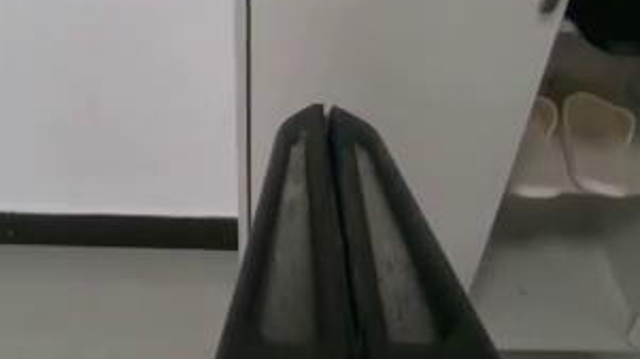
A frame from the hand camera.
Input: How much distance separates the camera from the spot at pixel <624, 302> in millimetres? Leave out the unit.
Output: 853
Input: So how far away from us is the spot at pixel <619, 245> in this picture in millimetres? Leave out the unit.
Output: 865
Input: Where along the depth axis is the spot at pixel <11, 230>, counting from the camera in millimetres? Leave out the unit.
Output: 982
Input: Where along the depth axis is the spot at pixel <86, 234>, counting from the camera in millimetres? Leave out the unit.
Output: 994
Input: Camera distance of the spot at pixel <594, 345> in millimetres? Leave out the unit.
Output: 816
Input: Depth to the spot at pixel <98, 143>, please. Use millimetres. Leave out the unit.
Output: 888
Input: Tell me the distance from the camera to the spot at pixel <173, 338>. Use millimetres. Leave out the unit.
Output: 921
